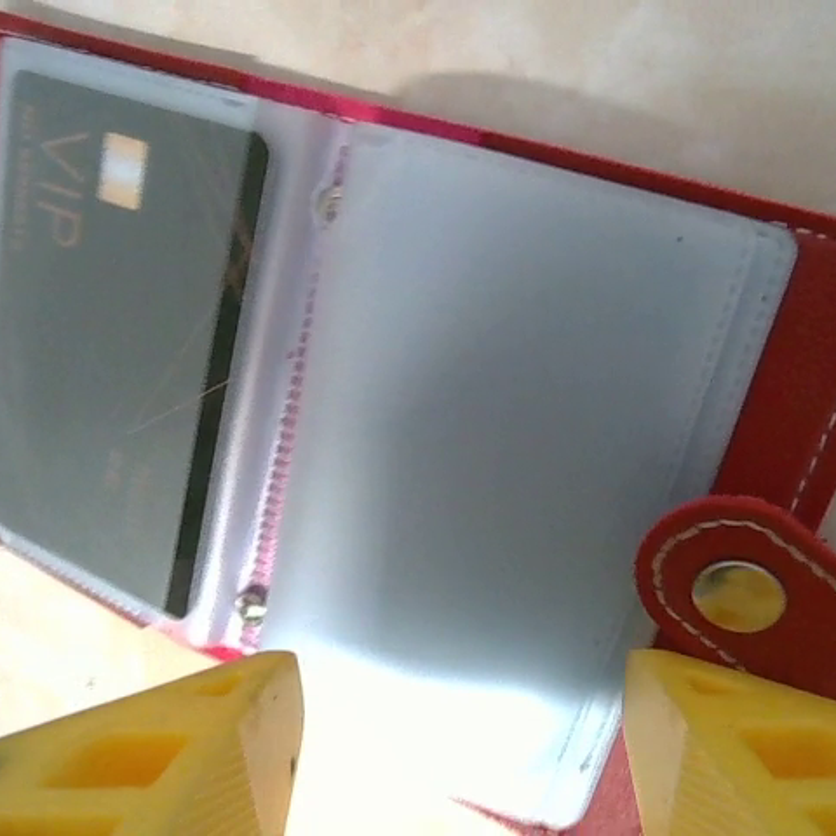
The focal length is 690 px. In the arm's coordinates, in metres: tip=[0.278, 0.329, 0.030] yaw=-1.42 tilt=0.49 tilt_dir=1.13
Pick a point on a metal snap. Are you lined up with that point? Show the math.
Metal snap: pixel (774, 601)
Where the gripper would land: (491, 648)
Offset right in the picture ≈ 0.038 m
Offset up in the picture ≈ 0.017 m
Picture right, in the arm's axes = (cos(yaw), sin(yaw)) = (cos(-1.42), sin(-1.42)) = (0.150, -0.989)
Picture up, in the arm's axes = (-sin(yaw), cos(yaw)) = (0.989, 0.150)
Move = offset right × picture right + offset up × picture up = 0.038 × (0.150, -0.989) + 0.017 × (0.989, 0.150) = (0.023, -0.035) m
Target = tip + move = (0.278, 0.329) + (0.023, -0.035) = (0.301, 0.294) m
Distance to move = √(0.023² + (-0.035)²) = 0.042 m
Lined up (within 0.02 m)? 0.042 ≥ 0.02, so no
